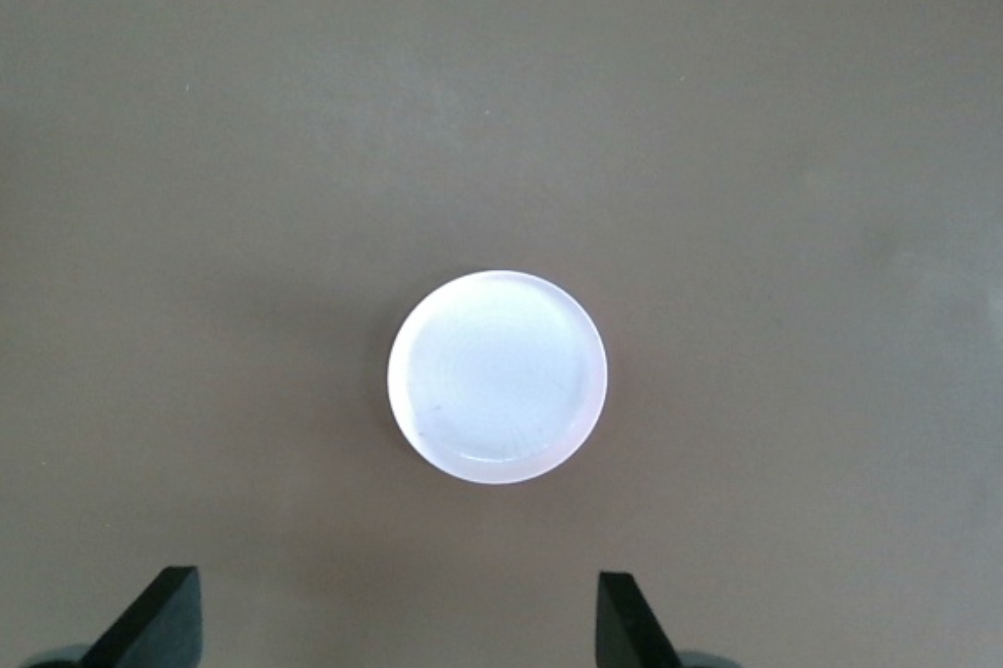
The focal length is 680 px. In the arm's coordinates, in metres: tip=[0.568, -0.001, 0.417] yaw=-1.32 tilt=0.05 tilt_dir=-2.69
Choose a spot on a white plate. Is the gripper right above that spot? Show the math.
White plate: pixel (498, 374)
Where the gripper would land: (426, 331)
Error right in the image: about 0.061 m
Error up in the image: about -0.039 m
Image right, in the arm's axes = (cos(yaw), sin(yaw)) = (cos(-1.32), sin(-1.32)) = (0.248, -0.969)
Image up, in the arm's axes = (-sin(yaw), cos(yaw)) = (0.969, 0.248)
Move = error right * image right + error up * image up = 0.061 * (0.248, -0.969) + (-0.039) * (0.969, 0.248) = (-0.023, -0.069) m
Target = tip + move = (0.568, -0.001) + (-0.023, -0.069) = (0.545, -0.070) m
Length of the move = sqrt((-0.023)^2 + (-0.069)^2) = 0.073 m
Lined up (within 0.02 m)? 0.073 >= 0.02, so no
